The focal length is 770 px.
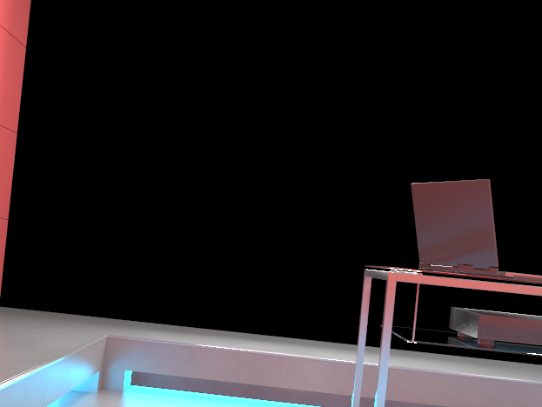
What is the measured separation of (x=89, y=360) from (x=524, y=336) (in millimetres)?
1711

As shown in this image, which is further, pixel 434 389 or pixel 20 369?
pixel 434 389

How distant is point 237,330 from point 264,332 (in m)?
0.15

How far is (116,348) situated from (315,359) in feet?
3.00

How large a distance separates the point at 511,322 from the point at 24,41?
10.4ft

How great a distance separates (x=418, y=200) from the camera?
260 cm

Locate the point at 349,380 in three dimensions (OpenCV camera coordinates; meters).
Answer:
(0.35, 0.80, 3.49)

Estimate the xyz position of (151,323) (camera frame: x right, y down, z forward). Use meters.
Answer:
(-0.67, 0.68, 4.29)

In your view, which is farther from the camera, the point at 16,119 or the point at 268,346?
the point at 16,119

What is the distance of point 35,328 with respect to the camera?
347 centimetres

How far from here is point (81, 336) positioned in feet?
11.1

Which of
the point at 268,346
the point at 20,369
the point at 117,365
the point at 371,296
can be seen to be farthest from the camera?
the point at 371,296

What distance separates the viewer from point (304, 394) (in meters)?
3.68

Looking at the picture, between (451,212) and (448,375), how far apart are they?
1.28 meters

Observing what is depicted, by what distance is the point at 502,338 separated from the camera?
96.3 inches

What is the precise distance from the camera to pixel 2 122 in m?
4.11

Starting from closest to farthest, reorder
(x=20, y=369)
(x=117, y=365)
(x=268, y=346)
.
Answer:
(x=20, y=369), (x=117, y=365), (x=268, y=346)

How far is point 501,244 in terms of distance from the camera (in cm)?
434

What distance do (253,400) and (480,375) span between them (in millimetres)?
1039

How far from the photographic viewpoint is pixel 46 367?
2494 millimetres

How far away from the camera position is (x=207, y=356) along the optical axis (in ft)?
11.5

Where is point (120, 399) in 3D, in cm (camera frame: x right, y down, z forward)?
(-66, 86, 330)
